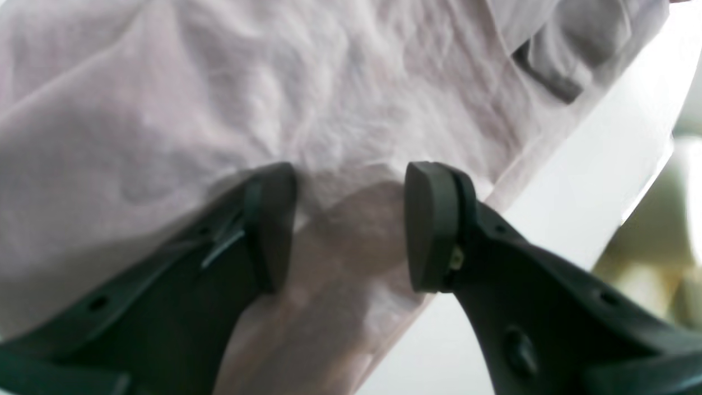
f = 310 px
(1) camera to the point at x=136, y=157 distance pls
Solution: That's 9.2 centimetres.
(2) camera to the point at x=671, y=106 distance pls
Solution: That's 23.6 centimetres.
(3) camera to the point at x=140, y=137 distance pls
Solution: That's 9.1 centimetres.
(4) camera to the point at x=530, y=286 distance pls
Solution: That's 6.4 centimetres.
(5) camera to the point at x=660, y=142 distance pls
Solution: That's 23.3 centimetres.
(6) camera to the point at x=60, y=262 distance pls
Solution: That's 8.7 centimetres.
